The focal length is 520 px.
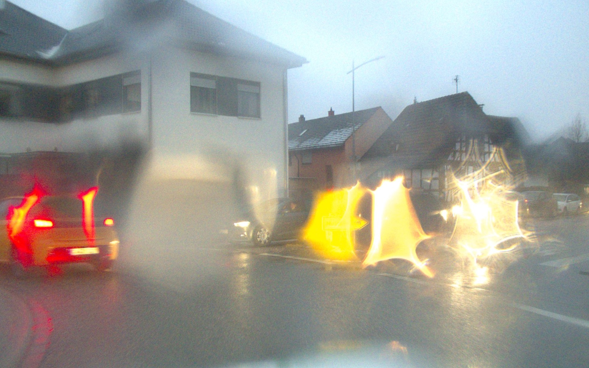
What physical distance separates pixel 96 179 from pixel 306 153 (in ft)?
112

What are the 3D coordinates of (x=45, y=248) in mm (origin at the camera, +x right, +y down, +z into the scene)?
(-4202, 1032, 8724)

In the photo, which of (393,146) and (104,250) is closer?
(104,250)

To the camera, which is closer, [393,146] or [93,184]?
[93,184]

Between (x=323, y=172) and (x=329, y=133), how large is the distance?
4262mm

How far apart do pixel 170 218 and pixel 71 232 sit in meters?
12.9

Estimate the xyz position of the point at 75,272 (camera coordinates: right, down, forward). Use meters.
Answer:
(-3.79, 1.45, 8.95)

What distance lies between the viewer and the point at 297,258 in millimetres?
12702

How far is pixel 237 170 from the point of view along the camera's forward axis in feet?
78.6

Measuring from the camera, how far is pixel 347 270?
10.3m

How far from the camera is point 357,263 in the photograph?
11141 millimetres

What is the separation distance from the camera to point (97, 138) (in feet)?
78.4

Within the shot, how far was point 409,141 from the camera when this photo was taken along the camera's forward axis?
42273 mm

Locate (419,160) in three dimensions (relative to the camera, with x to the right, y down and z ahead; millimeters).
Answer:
(9469, -1720, 39228)

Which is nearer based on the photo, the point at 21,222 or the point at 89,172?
the point at 21,222

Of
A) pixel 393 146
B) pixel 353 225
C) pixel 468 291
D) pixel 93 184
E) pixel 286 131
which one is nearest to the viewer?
pixel 468 291

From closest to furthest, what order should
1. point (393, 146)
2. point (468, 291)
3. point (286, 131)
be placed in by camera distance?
point (468, 291), point (286, 131), point (393, 146)

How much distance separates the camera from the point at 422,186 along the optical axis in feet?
126

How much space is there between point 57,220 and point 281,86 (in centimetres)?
1784

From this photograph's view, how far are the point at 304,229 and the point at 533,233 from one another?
11.4m

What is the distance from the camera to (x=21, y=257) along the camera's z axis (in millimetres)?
9332

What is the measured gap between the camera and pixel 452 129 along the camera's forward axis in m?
27.3

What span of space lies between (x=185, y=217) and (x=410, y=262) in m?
12.9
